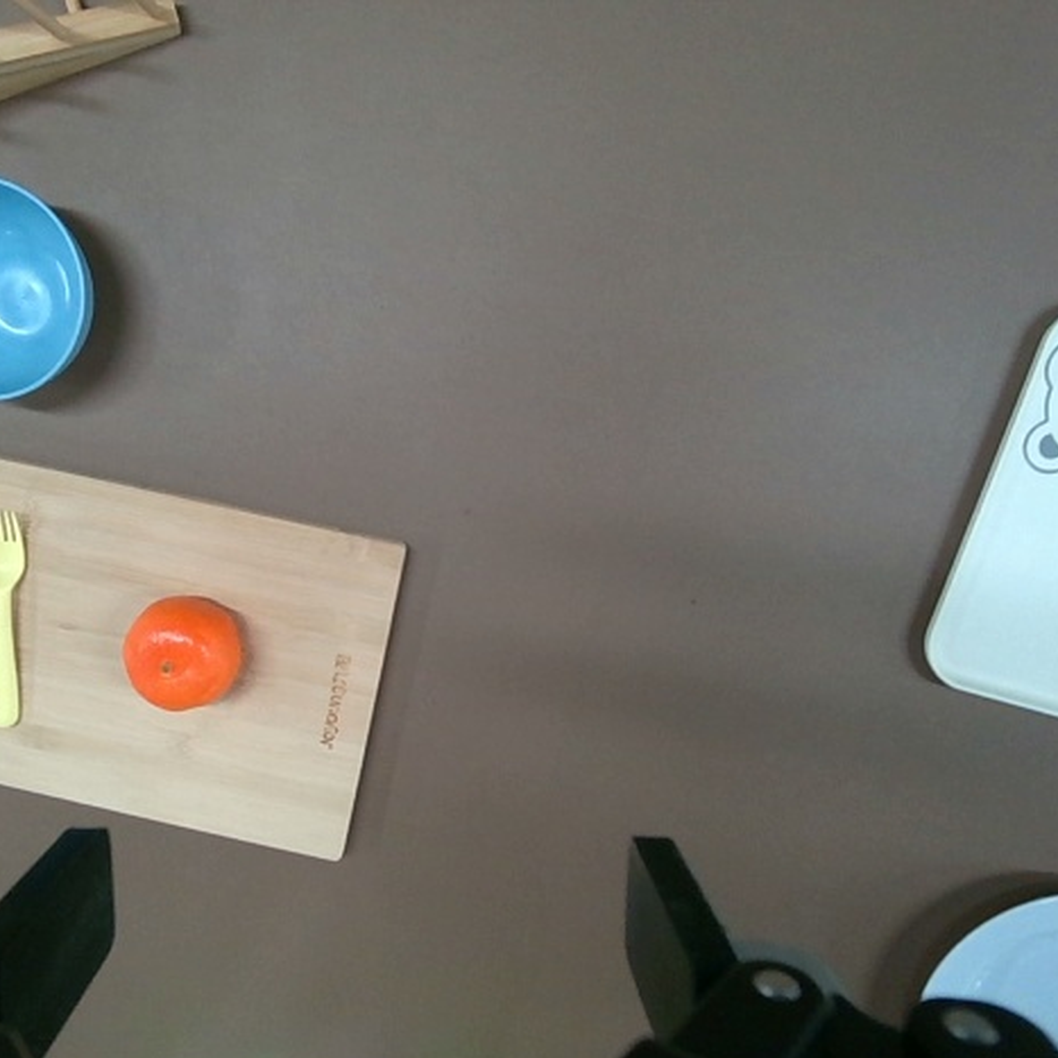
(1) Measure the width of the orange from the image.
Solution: 0.079 meters
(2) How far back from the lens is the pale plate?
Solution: 0.626 meters
